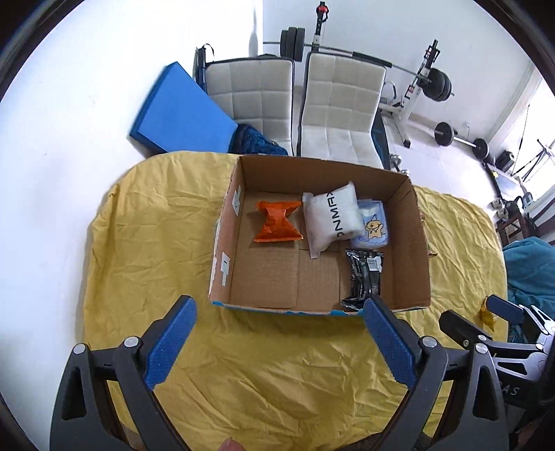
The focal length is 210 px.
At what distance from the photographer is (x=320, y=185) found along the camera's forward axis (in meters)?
0.384

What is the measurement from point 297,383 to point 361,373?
0.114 metres

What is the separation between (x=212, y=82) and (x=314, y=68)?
1.375 feet

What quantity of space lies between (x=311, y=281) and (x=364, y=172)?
21.2 centimetres

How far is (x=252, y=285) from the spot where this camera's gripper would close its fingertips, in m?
0.229

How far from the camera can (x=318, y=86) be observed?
759mm

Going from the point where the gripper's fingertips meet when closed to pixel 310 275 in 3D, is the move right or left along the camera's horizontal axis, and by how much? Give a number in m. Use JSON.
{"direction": "right", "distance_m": 0.054}

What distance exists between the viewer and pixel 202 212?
0.389 m

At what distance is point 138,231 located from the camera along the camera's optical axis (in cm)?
35.2

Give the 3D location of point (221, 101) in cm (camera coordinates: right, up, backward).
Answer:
(-23.0, 52.5, -70.2)

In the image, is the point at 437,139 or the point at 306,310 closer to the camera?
the point at 306,310

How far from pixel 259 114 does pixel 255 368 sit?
85.3 centimetres

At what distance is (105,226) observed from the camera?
328 millimetres

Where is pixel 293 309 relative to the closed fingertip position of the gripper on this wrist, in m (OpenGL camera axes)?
(0.023, -0.090, -0.208)

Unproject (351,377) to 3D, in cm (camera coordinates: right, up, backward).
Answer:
(12.1, -24.2, -28.5)

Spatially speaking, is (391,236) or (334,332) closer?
(334,332)

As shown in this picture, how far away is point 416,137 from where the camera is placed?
59.92 inches

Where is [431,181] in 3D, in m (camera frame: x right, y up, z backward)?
(1.186, 0.412, -1.321)

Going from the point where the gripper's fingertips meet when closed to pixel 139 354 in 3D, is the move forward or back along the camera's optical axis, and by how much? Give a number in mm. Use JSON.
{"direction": "back", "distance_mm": 70}

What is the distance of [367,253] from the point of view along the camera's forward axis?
35.7 cm

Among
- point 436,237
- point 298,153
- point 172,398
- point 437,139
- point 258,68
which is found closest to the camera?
point 172,398

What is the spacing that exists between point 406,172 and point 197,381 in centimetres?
151.6

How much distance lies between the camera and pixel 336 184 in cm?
37.7

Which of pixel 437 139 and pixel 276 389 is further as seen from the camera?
pixel 437 139

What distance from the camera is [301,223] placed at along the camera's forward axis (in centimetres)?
39.4

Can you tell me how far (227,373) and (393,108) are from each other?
2.140m

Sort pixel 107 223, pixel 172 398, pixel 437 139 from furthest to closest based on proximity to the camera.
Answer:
pixel 437 139 > pixel 107 223 > pixel 172 398
